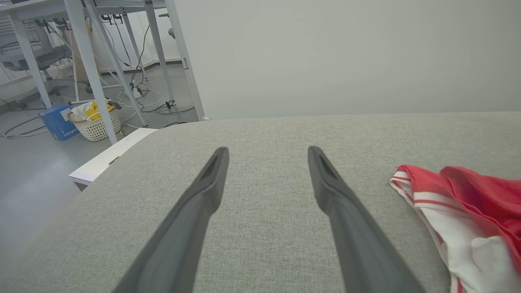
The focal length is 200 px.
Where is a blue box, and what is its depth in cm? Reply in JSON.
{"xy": [62, 128], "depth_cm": 131.7}
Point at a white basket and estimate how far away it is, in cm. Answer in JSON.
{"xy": [91, 128], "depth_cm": 122.5}
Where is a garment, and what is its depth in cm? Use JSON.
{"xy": [440, 194], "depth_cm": 19.2}
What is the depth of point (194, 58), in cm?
63.8
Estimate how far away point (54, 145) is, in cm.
133.7
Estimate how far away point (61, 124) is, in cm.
130.2
